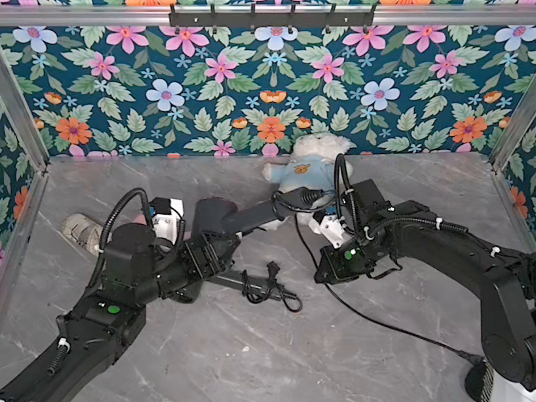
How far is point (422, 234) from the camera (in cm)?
65.3
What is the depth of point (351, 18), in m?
0.935
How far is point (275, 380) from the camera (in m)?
0.879
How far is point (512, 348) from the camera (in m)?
0.514
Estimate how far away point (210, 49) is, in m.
1.026
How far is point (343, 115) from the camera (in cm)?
116.3
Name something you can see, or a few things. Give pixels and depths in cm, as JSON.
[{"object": "black cord of grey dryer", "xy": [292, 302], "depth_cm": 96.1}, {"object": "black hook rail", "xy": [252, 20], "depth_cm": 92.2}]
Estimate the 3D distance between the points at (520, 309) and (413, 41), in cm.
68.2
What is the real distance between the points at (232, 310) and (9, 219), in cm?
59.2
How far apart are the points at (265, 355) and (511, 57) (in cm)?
82.5
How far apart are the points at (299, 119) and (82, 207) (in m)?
0.562
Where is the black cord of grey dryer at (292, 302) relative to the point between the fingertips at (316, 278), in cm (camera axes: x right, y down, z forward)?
-4.5, 5.1, 1.8
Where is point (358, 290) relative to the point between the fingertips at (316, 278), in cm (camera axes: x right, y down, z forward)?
9.5, 3.2, 4.8
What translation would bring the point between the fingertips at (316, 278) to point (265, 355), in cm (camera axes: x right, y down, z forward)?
-10.1, 14.1, -3.5
